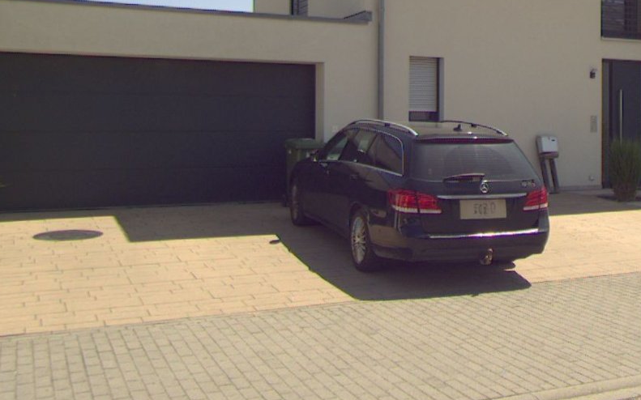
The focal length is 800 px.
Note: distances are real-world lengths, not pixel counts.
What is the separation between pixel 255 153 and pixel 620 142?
6.38m

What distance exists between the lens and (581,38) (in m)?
15.0

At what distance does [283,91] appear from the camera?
44.1 feet

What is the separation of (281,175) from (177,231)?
3.35m

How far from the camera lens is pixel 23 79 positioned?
1216 cm

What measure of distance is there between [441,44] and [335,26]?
201cm

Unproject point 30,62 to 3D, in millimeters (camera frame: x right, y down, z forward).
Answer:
(-4161, -1942, 12172)

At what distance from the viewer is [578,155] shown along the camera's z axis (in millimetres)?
15180

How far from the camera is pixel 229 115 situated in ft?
43.4

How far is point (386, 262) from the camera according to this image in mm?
8605

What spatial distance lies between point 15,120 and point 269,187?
3872 mm

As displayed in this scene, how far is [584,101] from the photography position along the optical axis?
1513 cm

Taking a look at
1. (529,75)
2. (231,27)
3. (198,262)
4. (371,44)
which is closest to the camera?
(198,262)

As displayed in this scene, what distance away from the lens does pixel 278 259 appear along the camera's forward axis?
8.87 metres

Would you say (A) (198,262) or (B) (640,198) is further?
(B) (640,198)

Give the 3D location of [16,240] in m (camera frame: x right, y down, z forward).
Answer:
(-3.48, 0.43, 9.99)

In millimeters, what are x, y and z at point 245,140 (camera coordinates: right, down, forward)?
(-1198, -954, 13329)

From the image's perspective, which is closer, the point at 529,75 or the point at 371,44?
the point at 371,44

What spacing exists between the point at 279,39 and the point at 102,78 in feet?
8.94

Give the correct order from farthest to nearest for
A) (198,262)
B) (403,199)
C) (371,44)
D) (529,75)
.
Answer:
(529,75) → (371,44) → (198,262) → (403,199)

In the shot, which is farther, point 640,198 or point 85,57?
point 640,198

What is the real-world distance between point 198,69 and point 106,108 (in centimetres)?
148

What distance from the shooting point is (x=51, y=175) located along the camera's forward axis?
40.7 ft
